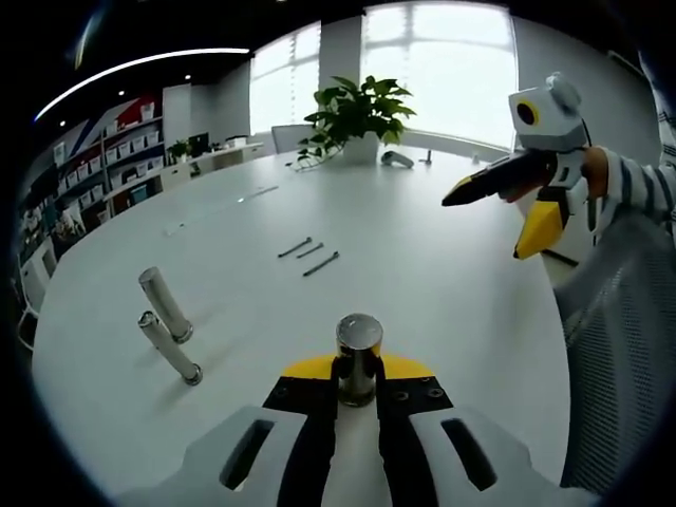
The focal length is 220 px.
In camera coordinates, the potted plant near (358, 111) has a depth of 680mm.
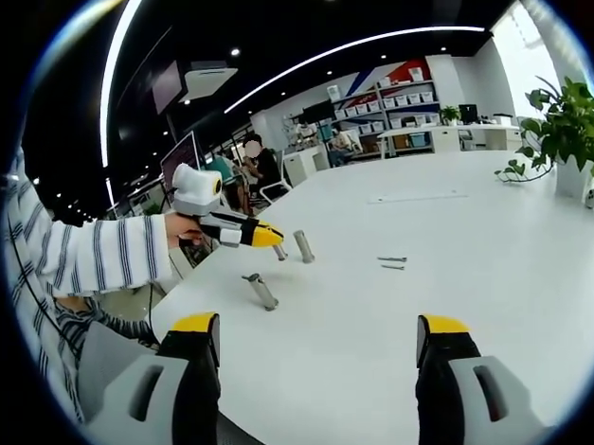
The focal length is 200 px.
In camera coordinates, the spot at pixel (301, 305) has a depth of 287mm.
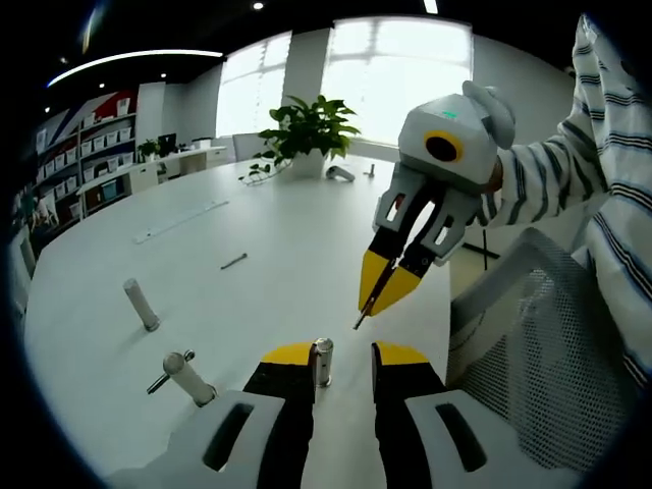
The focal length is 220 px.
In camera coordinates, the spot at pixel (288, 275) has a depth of 296mm.
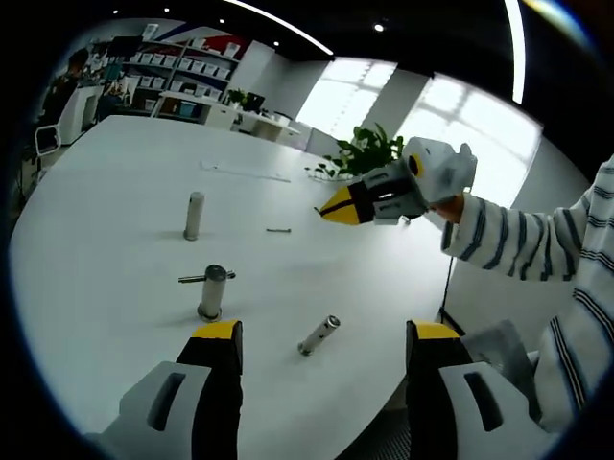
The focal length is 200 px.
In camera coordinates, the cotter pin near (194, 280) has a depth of 134mm.
